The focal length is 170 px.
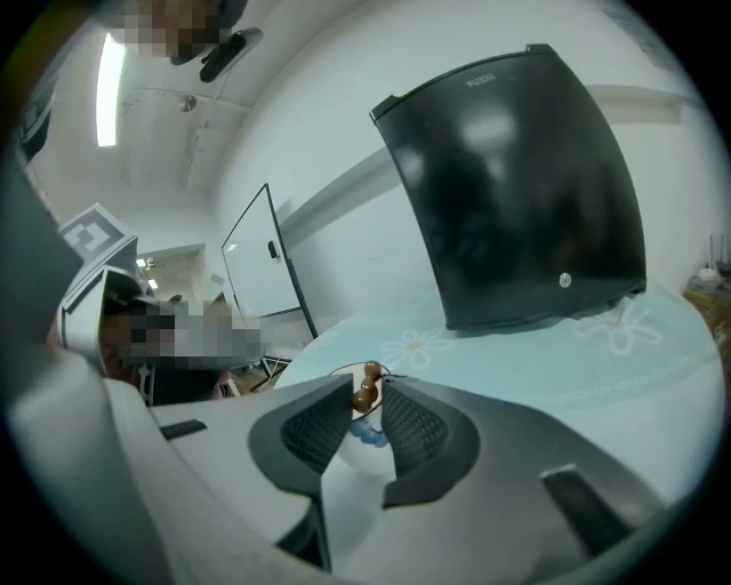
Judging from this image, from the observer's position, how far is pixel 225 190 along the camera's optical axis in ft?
5.360

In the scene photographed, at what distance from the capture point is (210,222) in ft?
7.012

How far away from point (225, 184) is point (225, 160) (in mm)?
355

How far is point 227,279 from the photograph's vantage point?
2.148 metres

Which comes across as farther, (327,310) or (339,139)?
(327,310)

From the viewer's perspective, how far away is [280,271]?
1.074 metres

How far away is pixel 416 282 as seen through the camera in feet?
3.073

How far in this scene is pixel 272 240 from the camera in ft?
3.281

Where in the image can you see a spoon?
(367, 386)

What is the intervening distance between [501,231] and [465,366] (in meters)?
0.205

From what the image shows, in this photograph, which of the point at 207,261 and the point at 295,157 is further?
the point at 207,261

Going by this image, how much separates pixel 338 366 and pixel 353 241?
0.865 meters

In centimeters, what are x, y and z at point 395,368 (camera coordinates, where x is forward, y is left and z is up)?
(28.6, -5.1, -13.6)

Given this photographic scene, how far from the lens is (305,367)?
1.342 ft

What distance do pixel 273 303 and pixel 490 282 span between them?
1.346 m

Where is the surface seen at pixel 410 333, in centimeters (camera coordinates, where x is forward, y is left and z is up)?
(39.7, -10.4, -10.0)

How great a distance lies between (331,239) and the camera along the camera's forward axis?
3.816 feet

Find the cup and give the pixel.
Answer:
(363, 443)

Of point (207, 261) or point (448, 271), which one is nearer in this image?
point (448, 271)
